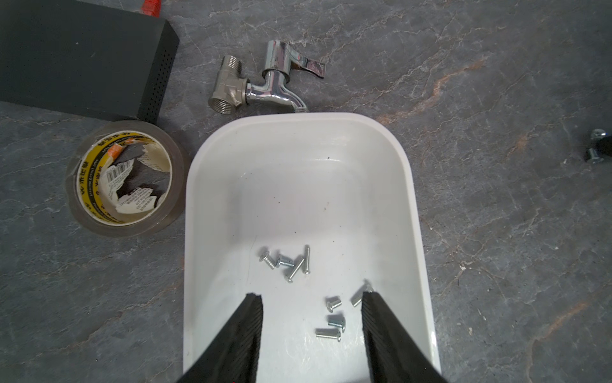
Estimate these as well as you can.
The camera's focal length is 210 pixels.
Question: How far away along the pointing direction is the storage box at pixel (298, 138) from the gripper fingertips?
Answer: approx. 120 millimeters

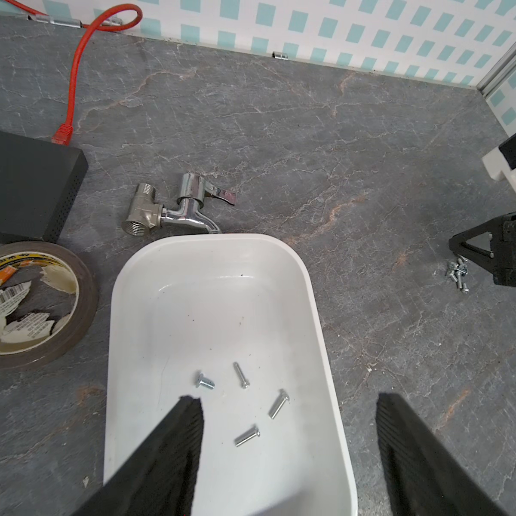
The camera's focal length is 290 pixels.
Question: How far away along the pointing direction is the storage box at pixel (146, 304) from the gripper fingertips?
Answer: approx. 157 millimeters

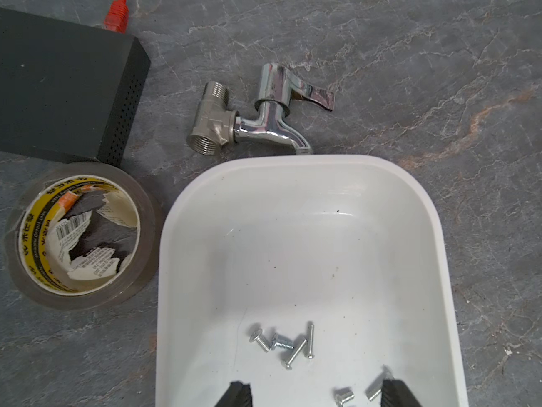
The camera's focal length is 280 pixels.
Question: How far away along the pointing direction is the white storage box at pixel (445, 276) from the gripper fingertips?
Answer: approx. 73 millimeters

